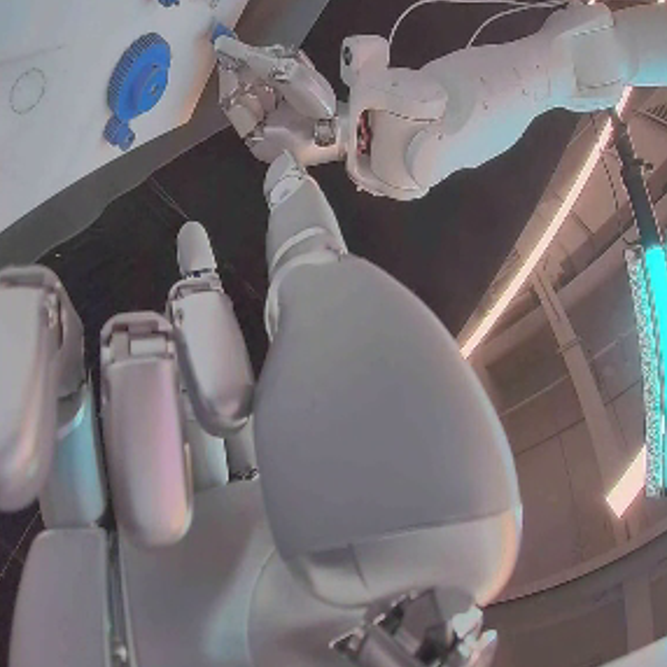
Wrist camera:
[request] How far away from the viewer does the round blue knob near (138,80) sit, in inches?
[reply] 6.5 inches from the camera.
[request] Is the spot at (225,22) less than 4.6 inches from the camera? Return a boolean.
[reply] false
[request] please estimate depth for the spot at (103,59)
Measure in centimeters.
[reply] Somewhere near 13.3 centimeters.
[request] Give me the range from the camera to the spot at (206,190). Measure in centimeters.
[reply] Somewhere near 79.7 centimeters.
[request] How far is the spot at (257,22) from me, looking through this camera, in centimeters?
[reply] Roughly 31.2 centimeters from the viewpoint.
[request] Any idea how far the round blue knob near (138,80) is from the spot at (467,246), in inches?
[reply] It comes to 49.4 inches.
